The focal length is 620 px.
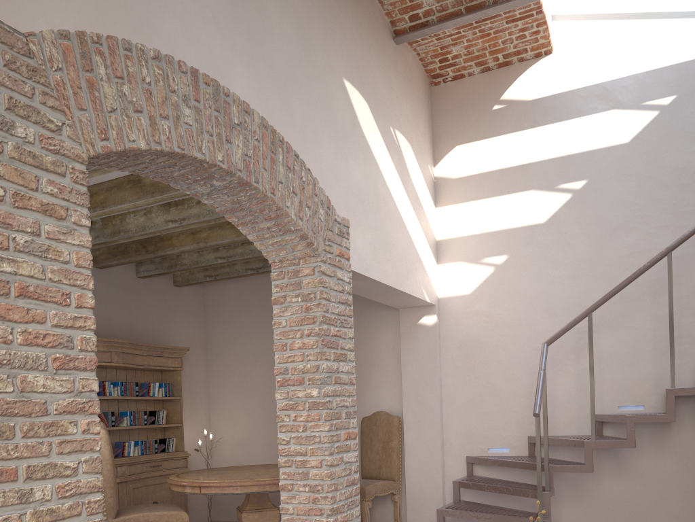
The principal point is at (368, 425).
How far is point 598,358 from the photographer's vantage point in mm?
5427

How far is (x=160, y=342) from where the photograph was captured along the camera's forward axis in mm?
6636

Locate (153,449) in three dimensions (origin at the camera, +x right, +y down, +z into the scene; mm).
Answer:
(-2182, 243, 6234)

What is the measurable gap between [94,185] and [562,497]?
4.56 metres

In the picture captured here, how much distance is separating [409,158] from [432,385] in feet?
6.79

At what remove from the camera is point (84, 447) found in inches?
90.8

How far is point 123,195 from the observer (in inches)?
166

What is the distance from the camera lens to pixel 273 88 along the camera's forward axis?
3.53m

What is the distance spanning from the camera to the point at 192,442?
277 inches

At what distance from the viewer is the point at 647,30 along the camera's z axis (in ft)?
17.0

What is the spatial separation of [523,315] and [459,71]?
2.38 metres

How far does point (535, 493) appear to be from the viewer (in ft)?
15.4

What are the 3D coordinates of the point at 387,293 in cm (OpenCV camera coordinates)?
(16, -114, 531)

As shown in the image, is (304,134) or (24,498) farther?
(304,134)

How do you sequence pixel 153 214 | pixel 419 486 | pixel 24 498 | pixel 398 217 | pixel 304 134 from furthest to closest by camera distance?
pixel 419 486
pixel 398 217
pixel 153 214
pixel 304 134
pixel 24 498

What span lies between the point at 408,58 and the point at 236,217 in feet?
9.52

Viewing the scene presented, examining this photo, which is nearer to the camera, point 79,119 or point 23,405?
point 23,405

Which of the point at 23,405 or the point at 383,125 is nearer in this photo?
the point at 23,405

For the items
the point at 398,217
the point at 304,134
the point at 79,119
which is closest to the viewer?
the point at 79,119

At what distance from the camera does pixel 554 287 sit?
18.3ft

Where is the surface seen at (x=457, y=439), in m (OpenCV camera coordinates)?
(0.87, 0.13, 6.01)

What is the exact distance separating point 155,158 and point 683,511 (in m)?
4.74

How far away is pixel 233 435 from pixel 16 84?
5269 millimetres
